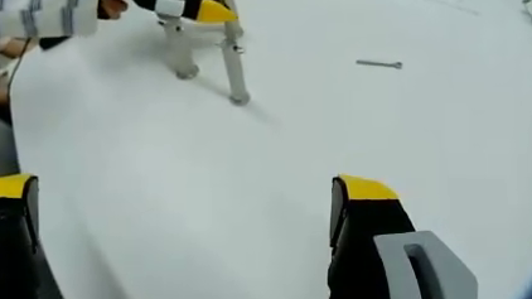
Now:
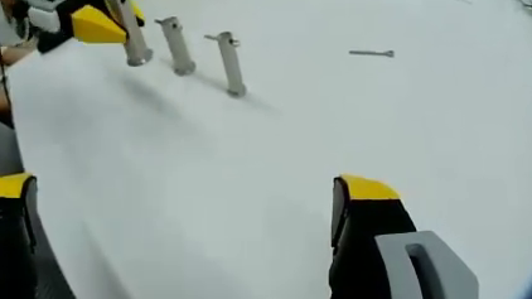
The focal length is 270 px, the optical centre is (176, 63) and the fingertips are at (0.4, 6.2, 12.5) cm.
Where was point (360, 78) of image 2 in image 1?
[365, 88]
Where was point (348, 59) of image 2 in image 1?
[354, 69]
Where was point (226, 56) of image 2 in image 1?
[229, 62]
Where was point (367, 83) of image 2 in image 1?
[372, 95]
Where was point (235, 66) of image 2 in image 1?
[238, 73]
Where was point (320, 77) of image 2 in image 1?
[325, 87]
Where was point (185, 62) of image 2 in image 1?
[188, 66]
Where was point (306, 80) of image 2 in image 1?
[311, 89]
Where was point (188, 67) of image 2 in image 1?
[190, 71]
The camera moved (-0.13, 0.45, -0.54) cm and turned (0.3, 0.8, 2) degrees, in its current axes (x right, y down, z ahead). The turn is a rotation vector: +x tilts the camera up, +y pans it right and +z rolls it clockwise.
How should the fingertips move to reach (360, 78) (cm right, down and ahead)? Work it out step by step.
Same point in image 1: (365, 88)
Lens distortion: too large to triangulate
Depth ~ 20.9 cm
Right of the camera ~ 17.2 cm
Down from the camera ~ 1.4 cm
From the fingertips = (right, down, depth) - fingertips = (17.2, 1.4, 20.9) - (0.4, 6.2, 12.5) = (16.8, -4.8, 8.4) cm
Between the fingers? no
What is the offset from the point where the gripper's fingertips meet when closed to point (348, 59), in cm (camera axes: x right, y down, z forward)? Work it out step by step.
Same point in image 1: (354, 69)
Lens distortion: too large to triangulate
Depth ~ 23.6 cm
Right of the camera ~ 17.7 cm
Down from the camera ~ -0.4 cm
From the fingertips = (right, down, depth) - fingertips = (17.7, -0.4, 23.6) - (0.4, 6.2, 12.5) = (17.3, -6.6, 11.1) cm
Between the fingers? no
